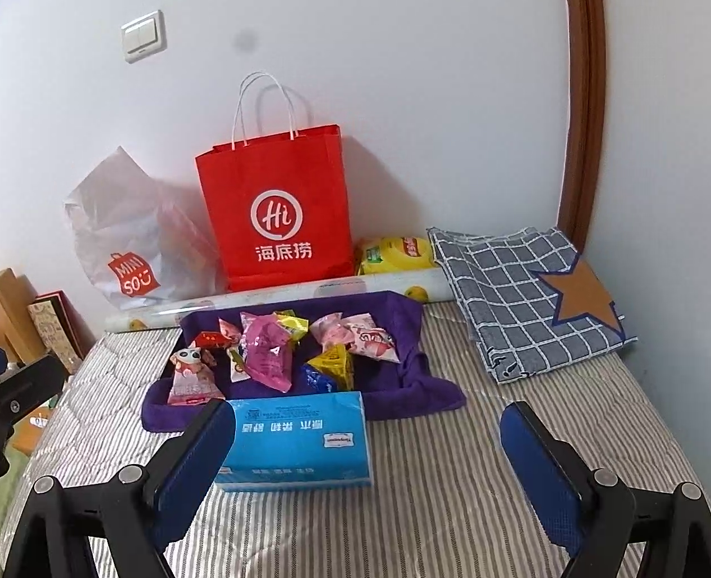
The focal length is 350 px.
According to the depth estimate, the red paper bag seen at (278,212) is 20.6 inches from the camera.
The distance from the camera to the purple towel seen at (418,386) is 14.1 inches.
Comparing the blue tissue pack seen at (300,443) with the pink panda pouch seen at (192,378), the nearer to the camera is the blue tissue pack.
